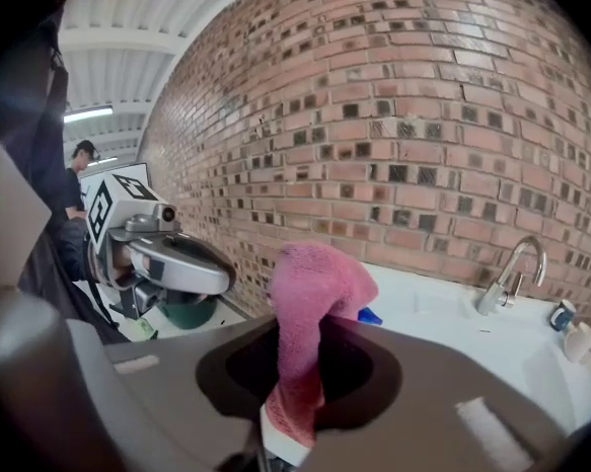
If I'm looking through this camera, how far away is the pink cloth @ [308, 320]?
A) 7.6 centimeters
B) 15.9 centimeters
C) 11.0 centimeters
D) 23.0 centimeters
A
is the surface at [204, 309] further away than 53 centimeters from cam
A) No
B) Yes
B
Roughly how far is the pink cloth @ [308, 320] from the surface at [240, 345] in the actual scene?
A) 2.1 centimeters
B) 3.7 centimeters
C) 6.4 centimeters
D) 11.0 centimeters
B
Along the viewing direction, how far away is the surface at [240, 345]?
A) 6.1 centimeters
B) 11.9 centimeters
A
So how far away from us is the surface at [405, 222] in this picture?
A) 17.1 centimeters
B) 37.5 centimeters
B
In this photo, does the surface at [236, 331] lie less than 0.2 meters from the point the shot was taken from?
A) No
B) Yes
B
